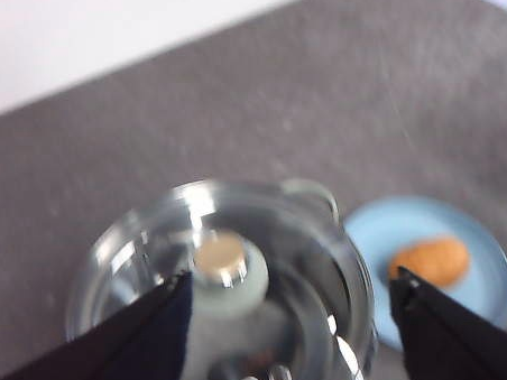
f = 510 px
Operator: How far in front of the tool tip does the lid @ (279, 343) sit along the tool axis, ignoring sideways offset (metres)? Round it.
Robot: 0.23 metres
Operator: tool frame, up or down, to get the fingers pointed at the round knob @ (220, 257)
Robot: down
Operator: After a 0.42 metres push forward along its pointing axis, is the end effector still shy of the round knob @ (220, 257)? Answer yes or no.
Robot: no
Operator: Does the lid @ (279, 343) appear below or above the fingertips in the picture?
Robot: below
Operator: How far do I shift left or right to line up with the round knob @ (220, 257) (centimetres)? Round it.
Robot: left by 5 centimetres
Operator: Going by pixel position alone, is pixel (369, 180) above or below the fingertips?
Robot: above
